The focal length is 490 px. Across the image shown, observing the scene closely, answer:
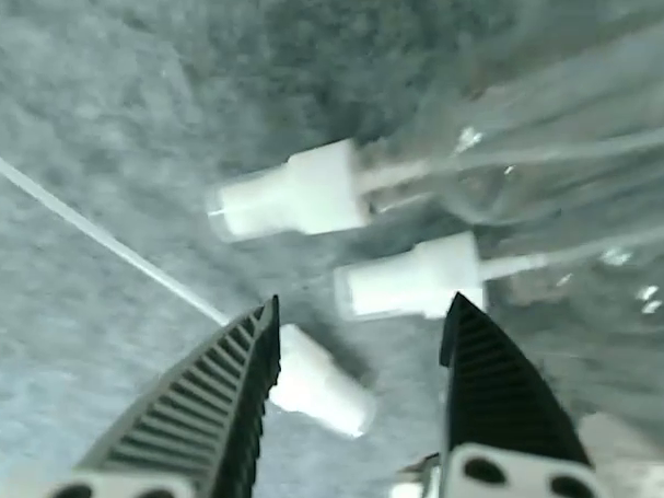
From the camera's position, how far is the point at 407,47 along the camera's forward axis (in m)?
0.130

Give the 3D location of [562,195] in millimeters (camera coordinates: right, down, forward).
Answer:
(68, -16, 146)

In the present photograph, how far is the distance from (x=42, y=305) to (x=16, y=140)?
55 millimetres

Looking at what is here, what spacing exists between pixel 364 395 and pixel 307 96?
0.103 m

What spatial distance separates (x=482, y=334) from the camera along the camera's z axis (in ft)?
0.367

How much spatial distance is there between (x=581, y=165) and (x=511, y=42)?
0.134 ft

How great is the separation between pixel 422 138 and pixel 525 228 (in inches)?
1.70

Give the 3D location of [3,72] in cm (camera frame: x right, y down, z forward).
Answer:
(-8.9, -4.8, 13.5)

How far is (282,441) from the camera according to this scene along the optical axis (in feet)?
0.611

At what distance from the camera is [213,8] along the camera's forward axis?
12.7cm

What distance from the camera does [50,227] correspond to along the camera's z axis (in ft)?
0.501

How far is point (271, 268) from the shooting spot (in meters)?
0.155

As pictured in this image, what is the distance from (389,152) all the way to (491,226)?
40mm

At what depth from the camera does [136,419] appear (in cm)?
8.9

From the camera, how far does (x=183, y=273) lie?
15.8cm

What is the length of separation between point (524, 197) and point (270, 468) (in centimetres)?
13.8

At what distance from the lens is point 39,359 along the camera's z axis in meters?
0.174

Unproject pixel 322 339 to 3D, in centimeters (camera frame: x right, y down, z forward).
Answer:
(-0.3, 3.1, 16.8)
